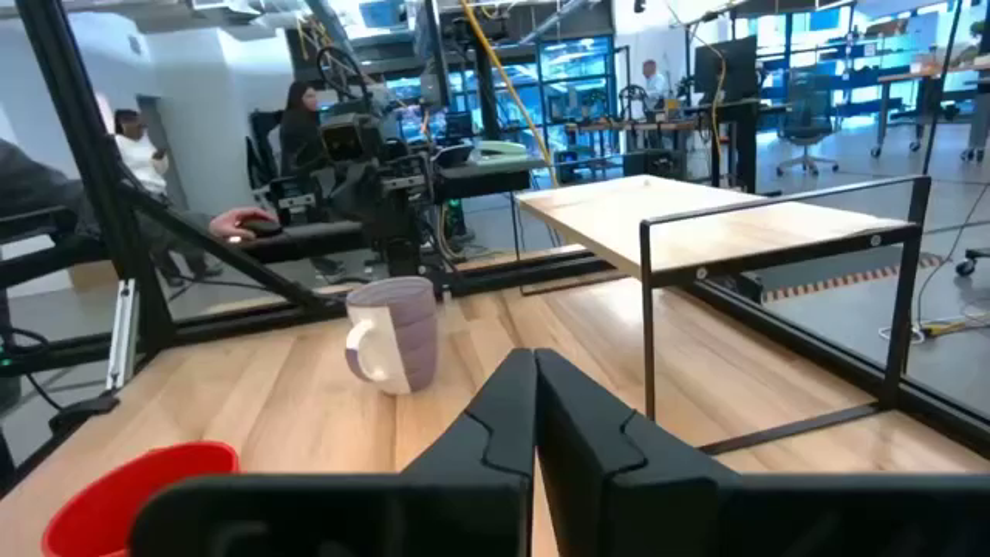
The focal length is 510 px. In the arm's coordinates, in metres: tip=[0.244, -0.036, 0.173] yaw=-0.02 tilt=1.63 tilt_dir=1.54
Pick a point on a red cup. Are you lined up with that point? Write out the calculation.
Red cup: pixel (87, 531)
Spot straight below the gripper: below the image
Offset right in the image ≈ -0.237 m
Offset up in the image ≈ 0.112 m
Image right, in the arm's axes = (cos(yaw), sin(yaw)) = (cos(-0.02), sin(-0.02)) = (1.000, -0.020)
Image up, in the arm's axes = (-sin(yaw), cos(yaw)) = (0.020, 1.000)
Move = offset right · image right + offset up · image up = -0.237 · (1.000, -0.020) + 0.112 · (0.020, 1.000) = (-0.235, 0.117) m
Goal = tip + move = (0.244, -0.036) + (-0.235, 0.117) = (0.009, 0.081) m
Distance to move = √((-0.235)² + 0.117²) = 0.263 m
Lined up (within 0.02 m)? 0.263 ≥ 0.02, so no
